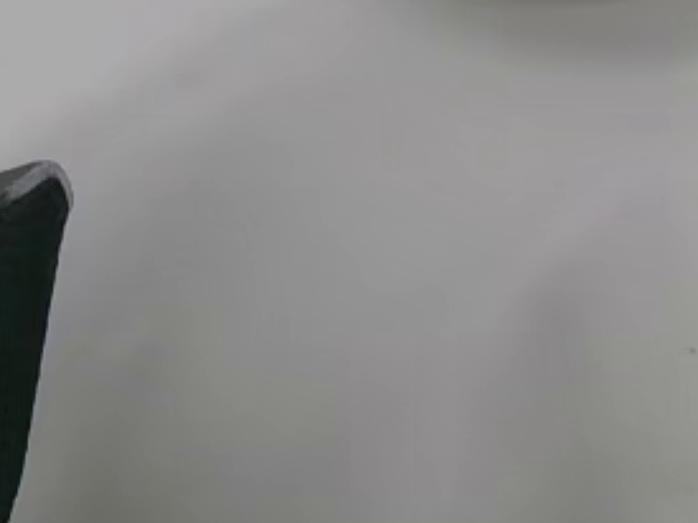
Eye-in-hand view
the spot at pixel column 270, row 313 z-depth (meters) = 0.14
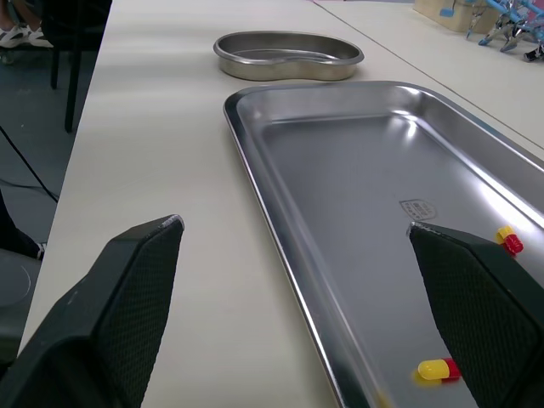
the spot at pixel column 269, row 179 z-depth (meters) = 0.21
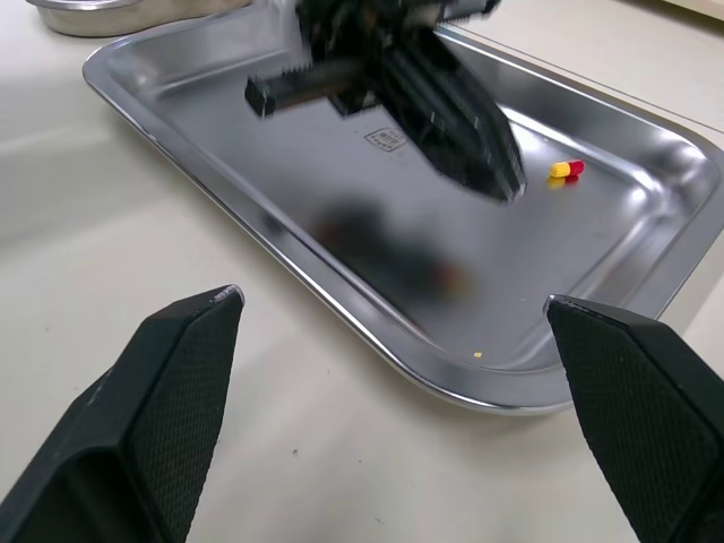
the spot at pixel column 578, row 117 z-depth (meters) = 0.25
